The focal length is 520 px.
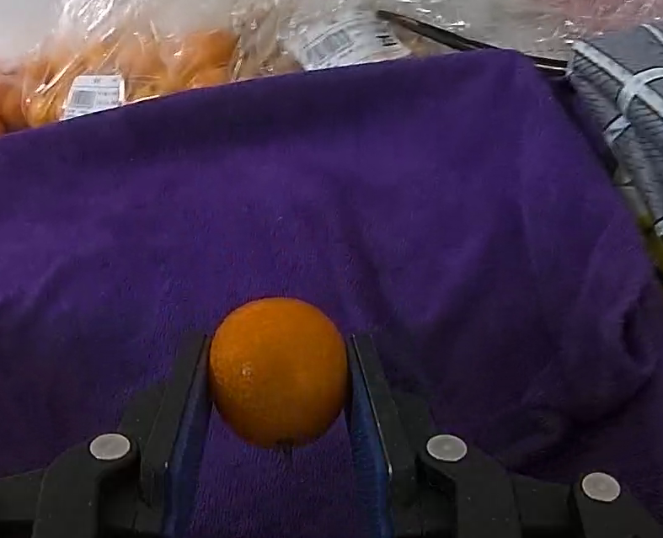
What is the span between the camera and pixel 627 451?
0.108 m

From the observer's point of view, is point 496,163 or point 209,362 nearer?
point 209,362

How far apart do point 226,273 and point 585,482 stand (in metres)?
0.156

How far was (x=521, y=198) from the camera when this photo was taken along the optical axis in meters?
0.183

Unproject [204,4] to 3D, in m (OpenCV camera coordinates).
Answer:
(-0.077, -0.164, 0.285)

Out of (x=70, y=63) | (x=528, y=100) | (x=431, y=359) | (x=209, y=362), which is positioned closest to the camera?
(x=209, y=362)

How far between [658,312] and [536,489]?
0.066m

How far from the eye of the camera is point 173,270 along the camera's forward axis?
20.7 cm

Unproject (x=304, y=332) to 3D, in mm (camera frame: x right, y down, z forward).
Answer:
(-6, 14, 114)

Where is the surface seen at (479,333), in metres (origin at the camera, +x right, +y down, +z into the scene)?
(0.048, 0.021, 0.161)

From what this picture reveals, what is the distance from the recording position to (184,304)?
0.195 metres

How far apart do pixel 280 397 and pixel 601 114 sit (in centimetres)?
16.2

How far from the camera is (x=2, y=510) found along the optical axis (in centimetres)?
6.2

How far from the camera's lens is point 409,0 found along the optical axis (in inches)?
9.59

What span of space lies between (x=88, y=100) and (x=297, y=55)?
138 mm

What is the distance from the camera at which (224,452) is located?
0.152 metres

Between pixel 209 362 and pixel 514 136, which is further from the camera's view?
pixel 514 136

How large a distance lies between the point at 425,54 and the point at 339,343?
6.76 inches

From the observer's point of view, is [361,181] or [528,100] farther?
[361,181]

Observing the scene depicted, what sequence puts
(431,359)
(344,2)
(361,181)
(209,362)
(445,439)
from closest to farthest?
(445,439) < (209,362) < (431,359) < (361,181) < (344,2)

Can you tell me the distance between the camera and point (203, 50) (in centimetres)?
27.3

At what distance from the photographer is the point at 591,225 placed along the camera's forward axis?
14.2 centimetres
